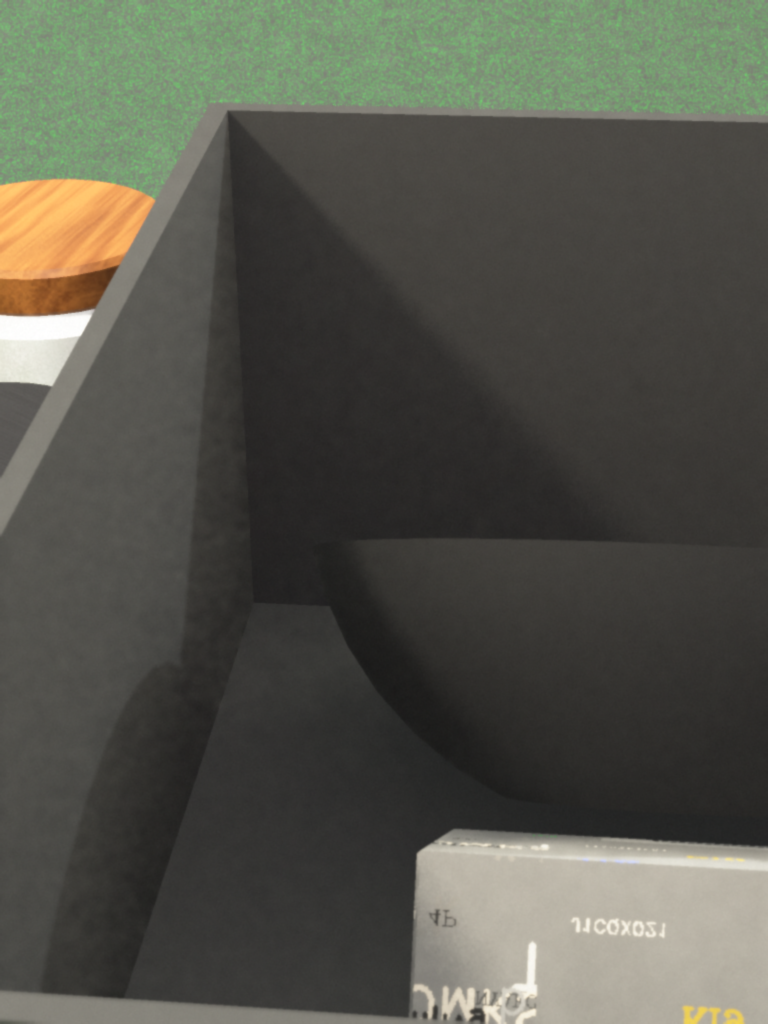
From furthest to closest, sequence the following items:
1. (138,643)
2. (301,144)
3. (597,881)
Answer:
(301,144)
(138,643)
(597,881)

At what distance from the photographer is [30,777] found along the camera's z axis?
1.646 feet

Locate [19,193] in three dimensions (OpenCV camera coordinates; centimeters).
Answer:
(-11.6, -10.1, 75.7)

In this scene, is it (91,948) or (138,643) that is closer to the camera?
(91,948)

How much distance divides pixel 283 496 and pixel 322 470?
16 millimetres

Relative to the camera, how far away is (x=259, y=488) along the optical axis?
2.463 ft

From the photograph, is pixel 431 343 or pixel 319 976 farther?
pixel 431 343

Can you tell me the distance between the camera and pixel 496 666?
56.4 cm

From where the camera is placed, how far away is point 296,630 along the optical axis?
0.756 m

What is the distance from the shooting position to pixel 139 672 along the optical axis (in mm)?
604

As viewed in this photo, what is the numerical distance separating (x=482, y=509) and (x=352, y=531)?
0.043 metres

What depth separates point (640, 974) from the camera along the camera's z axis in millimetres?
512

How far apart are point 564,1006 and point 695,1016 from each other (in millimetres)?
28

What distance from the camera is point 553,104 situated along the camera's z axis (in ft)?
13.303

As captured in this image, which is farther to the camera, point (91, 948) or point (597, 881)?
point (91, 948)

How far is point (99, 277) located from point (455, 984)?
0.276m

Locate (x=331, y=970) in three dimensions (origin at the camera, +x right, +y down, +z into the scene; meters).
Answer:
(-0.013, 0.118, 0.610)

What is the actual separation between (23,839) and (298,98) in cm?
369.4

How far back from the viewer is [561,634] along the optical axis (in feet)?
1.807

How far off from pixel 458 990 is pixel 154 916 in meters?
0.138

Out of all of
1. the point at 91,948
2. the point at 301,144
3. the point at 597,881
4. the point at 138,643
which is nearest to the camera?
the point at 597,881

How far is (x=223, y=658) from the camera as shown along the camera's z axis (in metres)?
0.722

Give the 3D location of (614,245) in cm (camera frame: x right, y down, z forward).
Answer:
(6.8, -7.8, 69.7)
